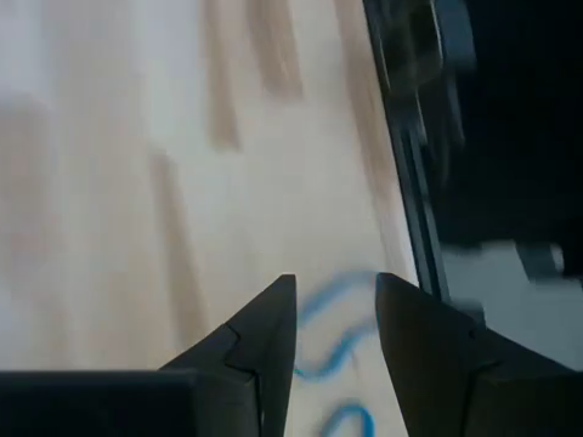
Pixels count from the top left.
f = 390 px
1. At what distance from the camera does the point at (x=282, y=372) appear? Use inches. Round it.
That's 3 in.
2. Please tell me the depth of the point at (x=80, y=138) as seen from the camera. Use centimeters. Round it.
It's roughly 19 cm from the lens.
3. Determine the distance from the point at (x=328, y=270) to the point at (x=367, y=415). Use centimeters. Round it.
I get 8 cm.
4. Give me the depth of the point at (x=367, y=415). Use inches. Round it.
Its depth is about 8 in.
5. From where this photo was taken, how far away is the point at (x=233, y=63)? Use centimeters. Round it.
The depth is 22 cm.
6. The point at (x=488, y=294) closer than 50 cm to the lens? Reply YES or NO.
YES
